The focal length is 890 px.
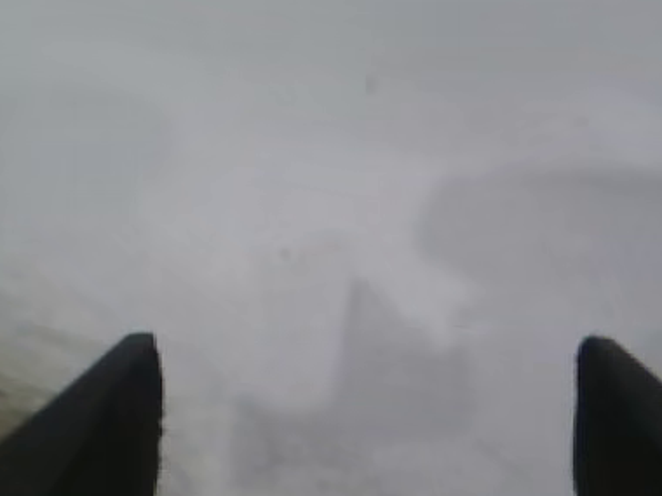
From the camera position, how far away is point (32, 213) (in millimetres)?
267

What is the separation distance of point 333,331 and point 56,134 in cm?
10.4

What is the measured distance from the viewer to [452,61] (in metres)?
0.236

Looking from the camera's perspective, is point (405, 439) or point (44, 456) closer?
point (44, 456)

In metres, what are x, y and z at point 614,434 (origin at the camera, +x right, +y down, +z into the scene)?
(0.033, 0.022, 0.105)

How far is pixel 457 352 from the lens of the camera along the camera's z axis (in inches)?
8.95

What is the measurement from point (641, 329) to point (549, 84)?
0.066 meters

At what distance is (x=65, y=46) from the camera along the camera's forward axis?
271mm

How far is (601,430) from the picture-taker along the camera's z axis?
4.30 inches

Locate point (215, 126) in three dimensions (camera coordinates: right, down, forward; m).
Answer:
(-0.033, -0.035, 0.254)

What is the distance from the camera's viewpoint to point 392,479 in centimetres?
22.8

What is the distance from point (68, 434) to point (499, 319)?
0.482 feet

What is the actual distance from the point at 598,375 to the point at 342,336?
13.0 centimetres

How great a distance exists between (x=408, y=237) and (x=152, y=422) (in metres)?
0.126

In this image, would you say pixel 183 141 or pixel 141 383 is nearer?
pixel 141 383

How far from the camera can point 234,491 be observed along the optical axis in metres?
0.240

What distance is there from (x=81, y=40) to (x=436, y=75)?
0.110m

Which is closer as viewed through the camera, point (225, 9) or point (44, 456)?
point (44, 456)

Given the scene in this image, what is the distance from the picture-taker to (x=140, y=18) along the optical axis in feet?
0.869

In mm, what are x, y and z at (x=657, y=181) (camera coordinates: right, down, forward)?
(81, -16, 218)

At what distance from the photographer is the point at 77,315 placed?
0.849 ft
